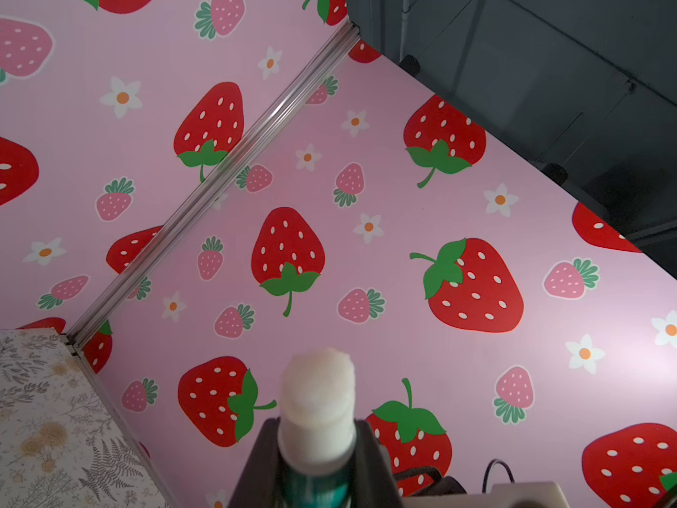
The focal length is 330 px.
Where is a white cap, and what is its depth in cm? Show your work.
Location: (325, 363)
Opposite edges: (281, 412), (353, 412)
Size in pixels = 353 − 281 = 72 px
Physical size ≈ 1.5 cm
Depth = focal length × physical size ÷ size in pixels = 330 × 1.5 ÷ 72 = 6.9 cm
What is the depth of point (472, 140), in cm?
68.6
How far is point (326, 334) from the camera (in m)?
0.674
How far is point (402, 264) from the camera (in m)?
0.669
